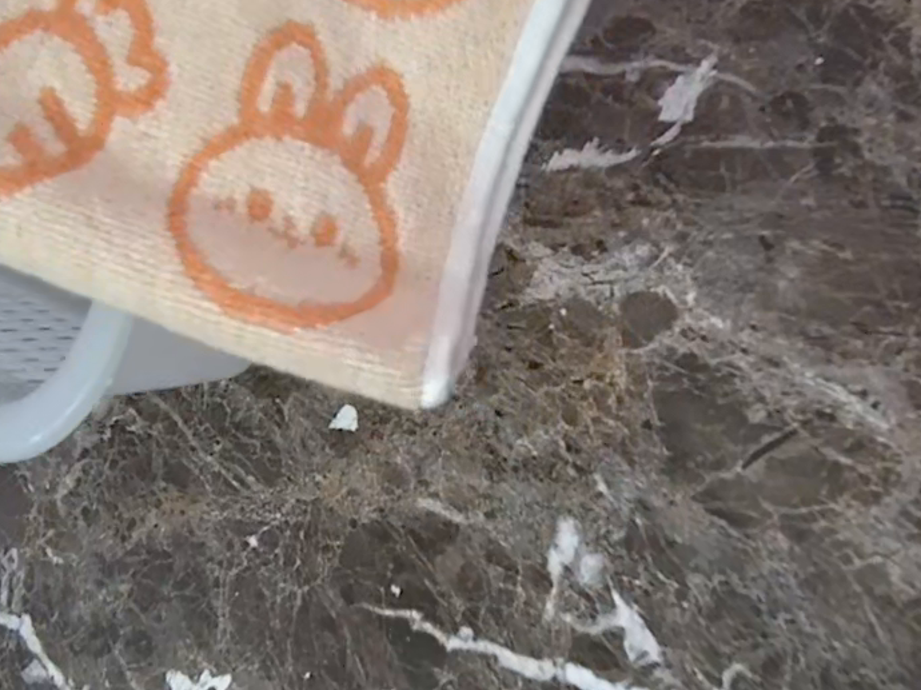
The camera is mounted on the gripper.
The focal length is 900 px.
The depth at the orange bunny seen at column 278, row 212 is 7.4 inches.
The real width of the orange bunny seen at column 278, row 212 is roughly 1.7 inches.
